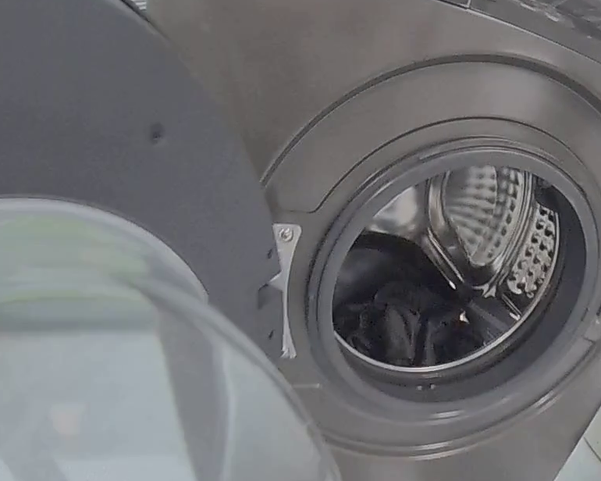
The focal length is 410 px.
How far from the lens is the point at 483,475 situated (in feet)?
1.616

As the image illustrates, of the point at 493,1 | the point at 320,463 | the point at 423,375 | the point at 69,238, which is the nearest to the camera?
the point at 69,238

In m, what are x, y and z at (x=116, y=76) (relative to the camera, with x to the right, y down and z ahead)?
(-0.068, -0.059, 0.148)

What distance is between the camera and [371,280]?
683 millimetres

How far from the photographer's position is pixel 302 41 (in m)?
0.280

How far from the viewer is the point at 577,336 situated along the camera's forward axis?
15.98 inches

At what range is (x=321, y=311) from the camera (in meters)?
0.368

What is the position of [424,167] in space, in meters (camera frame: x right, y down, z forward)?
(0.095, -0.061, 0.318)

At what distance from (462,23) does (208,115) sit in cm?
19.6

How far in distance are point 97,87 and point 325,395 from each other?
356 millimetres

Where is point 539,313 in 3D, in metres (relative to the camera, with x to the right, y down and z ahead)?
(0.304, 0.086, 0.455)

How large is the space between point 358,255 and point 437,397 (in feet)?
0.936

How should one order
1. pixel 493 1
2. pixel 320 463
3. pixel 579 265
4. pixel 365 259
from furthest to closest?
pixel 365 259 → pixel 579 265 → pixel 493 1 → pixel 320 463

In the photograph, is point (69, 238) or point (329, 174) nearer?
point (69, 238)

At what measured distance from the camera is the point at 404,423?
43.5 cm

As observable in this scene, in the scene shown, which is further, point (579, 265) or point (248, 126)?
point (579, 265)

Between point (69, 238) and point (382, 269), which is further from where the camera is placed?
point (382, 269)

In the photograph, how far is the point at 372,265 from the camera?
678mm

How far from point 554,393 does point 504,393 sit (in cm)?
8.7

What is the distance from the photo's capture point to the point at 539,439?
47.2 cm

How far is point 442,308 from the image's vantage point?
0.597 m

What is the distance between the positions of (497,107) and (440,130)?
53 mm

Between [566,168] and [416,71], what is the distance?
0.548ft
